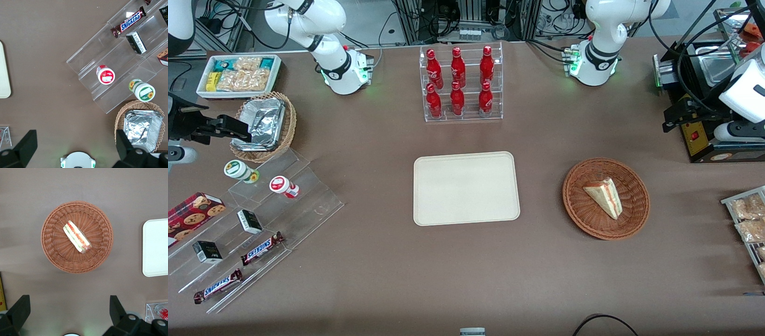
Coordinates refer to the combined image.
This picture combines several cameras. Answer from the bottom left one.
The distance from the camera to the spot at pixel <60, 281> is 0.638 m.
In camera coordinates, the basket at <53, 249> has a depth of 0.590 m.
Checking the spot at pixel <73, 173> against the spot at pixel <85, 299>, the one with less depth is the spot at pixel <73, 173>.
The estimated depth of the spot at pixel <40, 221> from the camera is 0.580 m.
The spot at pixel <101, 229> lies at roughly 0.588 m from the camera.
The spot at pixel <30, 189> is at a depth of 0.554 m.
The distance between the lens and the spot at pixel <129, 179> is 0.569 m.
